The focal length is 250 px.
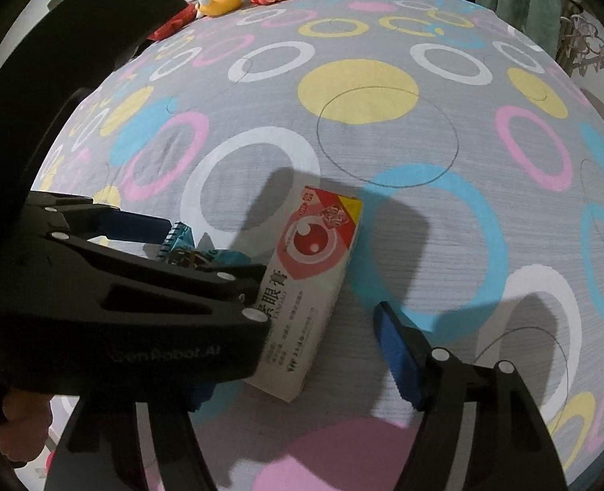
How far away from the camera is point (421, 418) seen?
90mm

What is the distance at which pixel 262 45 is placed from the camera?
0.26 meters

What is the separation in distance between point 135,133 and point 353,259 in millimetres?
292

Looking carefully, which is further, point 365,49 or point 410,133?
point 365,49

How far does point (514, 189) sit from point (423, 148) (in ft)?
0.25

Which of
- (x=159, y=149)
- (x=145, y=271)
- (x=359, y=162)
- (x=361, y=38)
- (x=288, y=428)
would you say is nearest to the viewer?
(x=145, y=271)

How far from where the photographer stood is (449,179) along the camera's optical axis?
135mm

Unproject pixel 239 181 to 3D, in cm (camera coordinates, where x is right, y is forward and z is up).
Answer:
(-4.4, 16.4, 4.5)

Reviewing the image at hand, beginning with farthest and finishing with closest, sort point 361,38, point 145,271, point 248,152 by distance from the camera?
point 361,38, point 248,152, point 145,271

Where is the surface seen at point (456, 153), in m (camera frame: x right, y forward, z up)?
(0.110, 0.141, 0.066)

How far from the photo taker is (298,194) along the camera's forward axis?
151mm

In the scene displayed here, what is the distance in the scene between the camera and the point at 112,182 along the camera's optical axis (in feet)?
0.67

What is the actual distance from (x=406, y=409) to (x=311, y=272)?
0.09 metres

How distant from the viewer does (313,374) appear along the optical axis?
0.11 m

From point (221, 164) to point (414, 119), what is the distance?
154 millimetres

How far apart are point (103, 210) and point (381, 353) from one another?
167 mm

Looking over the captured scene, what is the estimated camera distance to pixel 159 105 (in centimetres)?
24.2

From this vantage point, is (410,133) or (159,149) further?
(159,149)

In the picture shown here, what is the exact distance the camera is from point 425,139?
150 mm

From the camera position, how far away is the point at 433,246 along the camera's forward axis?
0.402 ft

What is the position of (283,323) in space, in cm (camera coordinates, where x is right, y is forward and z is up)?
(-0.8, 10.0, -3.3)

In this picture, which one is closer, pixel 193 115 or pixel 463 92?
pixel 463 92

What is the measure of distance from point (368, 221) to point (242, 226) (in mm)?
76
